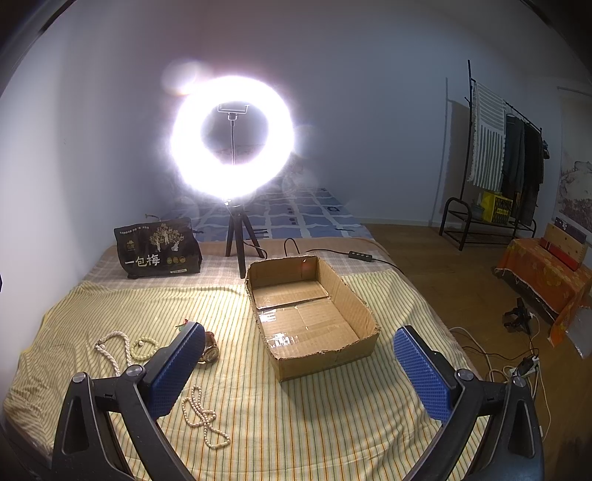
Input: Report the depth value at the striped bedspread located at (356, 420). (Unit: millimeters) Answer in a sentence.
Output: In camera coordinates, the striped bedspread located at (356, 420) has a depth of 244 mm.
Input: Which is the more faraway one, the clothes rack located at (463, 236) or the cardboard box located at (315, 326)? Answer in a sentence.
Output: Of the pair the clothes rack located at (463, 236) and the cardboard box located at (315, 326), the one farther out is the clothes rack.
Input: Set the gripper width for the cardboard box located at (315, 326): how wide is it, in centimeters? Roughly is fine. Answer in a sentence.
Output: The true width of the cardboard box located at (315, 326) is 19 cm.
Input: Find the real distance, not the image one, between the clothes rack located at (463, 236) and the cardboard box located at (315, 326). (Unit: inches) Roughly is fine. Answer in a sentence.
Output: As the crow flies, the clothes rack located at (463, 236) to the cardboard box located at (315, 326) is 68 in.
